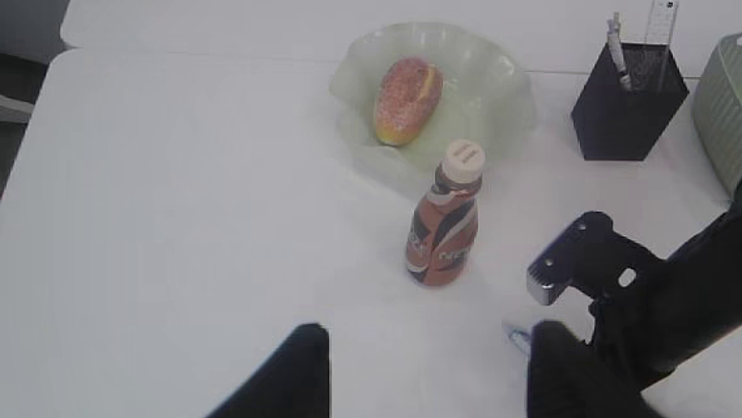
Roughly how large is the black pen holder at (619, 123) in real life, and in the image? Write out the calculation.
True size ≈ 13.1 cm
Opposite edges: (601, 160), (657, 46)
Apparent size = √((657 - 601)² + (160 - 46)²) = 127 px
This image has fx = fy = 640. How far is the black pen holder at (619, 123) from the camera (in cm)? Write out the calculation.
Depth = focal length × true size / apparent size = 640 × 13.1 / 127 = 66.0 cm
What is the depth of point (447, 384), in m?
0.55
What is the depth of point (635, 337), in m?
0.45
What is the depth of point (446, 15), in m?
0.83
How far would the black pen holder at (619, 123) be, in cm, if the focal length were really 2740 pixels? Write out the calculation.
Depth = focal length × true size / apparent size = 2740 × 13.1 / 127 = 282.6 cm
